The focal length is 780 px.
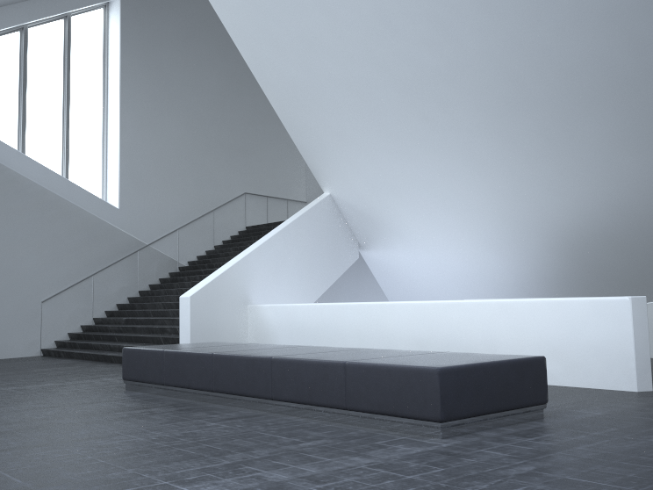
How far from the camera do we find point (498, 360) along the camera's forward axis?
687 centimetres

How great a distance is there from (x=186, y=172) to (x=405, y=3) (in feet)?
42.7

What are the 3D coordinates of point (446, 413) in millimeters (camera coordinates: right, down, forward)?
(967, 1353, 6324)

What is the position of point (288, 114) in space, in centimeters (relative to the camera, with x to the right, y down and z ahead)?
(-82, -282, 1673)

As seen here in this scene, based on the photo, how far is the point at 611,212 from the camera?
12195mm

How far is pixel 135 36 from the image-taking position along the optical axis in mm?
21676

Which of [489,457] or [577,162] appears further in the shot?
[577,162]

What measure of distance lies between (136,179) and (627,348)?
15.4 meters

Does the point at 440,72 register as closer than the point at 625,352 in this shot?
No

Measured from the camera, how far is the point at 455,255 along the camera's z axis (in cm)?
1712

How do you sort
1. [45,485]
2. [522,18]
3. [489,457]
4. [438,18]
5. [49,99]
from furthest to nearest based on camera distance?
[49,99] → [438,18] → [522,18] → [489,457] → [45,485]

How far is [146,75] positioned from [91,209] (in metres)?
4.36

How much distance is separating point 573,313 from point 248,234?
49.7 ft

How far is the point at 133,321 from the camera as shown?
60.0 feet

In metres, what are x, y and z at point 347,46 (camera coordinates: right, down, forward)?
(0.35, -3.39, 13.13)

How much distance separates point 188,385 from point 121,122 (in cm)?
1338

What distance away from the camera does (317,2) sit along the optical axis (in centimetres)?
1263

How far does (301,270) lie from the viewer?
1728cm

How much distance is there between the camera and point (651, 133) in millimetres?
10220

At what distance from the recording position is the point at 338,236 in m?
19.1

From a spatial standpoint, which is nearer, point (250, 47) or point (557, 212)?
point (557, 212)

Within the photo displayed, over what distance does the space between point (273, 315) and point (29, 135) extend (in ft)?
29.6

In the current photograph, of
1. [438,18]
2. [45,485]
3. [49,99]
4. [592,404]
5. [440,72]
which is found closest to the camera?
[45,485]
